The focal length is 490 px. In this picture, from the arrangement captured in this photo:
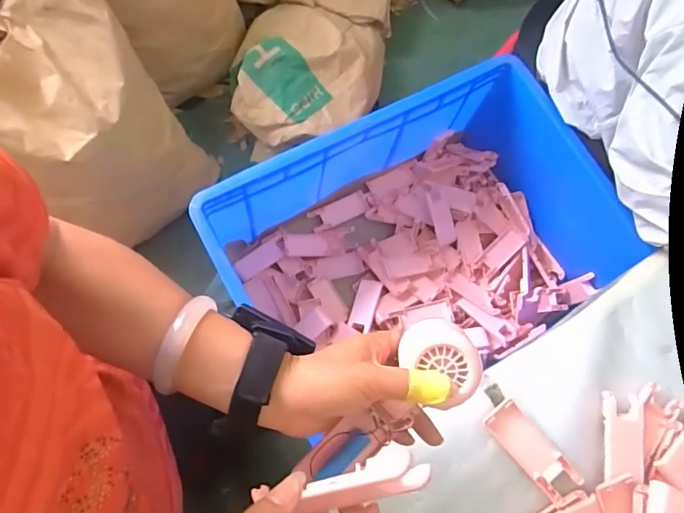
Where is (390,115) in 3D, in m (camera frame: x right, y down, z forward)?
(0.067, -0.196, 0.679)

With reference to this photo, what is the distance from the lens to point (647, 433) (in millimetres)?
511

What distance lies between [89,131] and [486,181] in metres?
0.73

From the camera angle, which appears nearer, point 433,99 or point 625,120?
point 625,120

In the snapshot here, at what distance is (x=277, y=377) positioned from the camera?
33.0 cm

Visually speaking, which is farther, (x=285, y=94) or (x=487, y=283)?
(x=285, y=94)

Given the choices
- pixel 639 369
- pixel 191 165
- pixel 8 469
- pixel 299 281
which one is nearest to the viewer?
pixel 8 469

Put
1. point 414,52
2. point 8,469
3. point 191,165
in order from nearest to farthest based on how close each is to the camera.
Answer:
point 8,469, point 191,165, point 414,52

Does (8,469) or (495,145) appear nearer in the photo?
(8,469)

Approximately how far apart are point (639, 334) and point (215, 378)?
0.47m

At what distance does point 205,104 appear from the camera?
1.37 m

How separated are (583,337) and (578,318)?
22 mm

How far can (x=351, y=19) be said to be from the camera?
4.456 feet

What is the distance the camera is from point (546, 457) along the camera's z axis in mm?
486

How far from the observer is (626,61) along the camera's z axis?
59.1cm

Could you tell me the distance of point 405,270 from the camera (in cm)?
81.4

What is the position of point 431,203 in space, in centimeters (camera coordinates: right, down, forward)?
(15.4, -9.1, 83.7)

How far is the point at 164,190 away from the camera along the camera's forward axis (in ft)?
3.51

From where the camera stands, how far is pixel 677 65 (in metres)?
0.52

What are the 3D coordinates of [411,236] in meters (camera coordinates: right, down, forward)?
(0.120, -0.035, 0.840)

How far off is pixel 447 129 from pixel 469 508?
591 millimetres

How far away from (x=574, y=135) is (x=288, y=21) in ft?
2.82

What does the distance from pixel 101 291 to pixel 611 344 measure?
51.1cm
